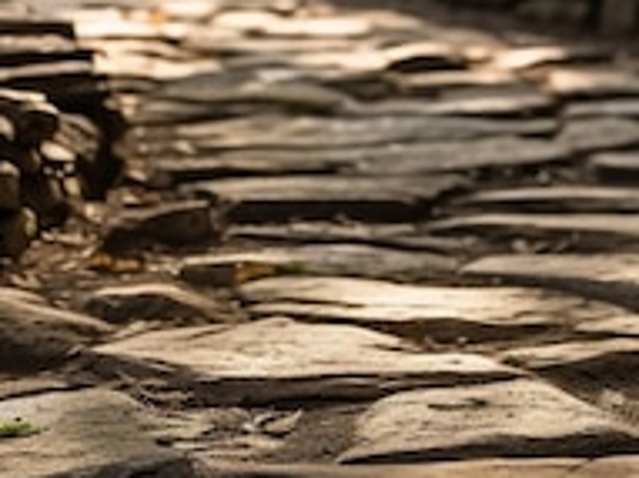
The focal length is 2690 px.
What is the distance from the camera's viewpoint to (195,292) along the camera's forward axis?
193 inches

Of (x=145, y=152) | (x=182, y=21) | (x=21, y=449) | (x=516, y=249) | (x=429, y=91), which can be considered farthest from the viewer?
(x=182, y=21)

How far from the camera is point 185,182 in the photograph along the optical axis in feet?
20.1

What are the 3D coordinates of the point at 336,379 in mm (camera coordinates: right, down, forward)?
(26, 215, 4129)

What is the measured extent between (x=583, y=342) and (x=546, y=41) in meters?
4.66

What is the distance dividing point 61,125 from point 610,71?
266 cm

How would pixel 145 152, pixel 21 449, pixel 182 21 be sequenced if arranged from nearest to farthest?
pixel 21 449 → pixel 145 152 → pixel 182 21

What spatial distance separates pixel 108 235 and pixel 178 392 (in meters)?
1.45

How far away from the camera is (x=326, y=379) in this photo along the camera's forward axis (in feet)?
13.5

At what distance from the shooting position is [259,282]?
16.5ft

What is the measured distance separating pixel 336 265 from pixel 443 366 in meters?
1.00

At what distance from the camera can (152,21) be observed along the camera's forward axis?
9.16 metres

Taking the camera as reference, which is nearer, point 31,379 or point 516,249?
point 31,379

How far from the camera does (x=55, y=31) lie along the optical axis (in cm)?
676

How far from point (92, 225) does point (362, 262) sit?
0.73 meters

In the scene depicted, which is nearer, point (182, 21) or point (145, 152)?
point (145, 152)

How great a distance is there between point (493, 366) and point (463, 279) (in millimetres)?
867

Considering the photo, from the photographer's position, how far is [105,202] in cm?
595

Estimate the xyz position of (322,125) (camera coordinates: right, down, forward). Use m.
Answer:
(0.01, -0.29, 6.94)

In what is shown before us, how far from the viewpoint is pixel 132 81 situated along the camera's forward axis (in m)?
7.61

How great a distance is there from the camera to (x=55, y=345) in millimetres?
4418

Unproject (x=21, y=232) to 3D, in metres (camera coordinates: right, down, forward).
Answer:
(-0.59, -0.01, 5.30)

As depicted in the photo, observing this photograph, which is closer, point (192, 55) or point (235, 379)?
point (235, 379)
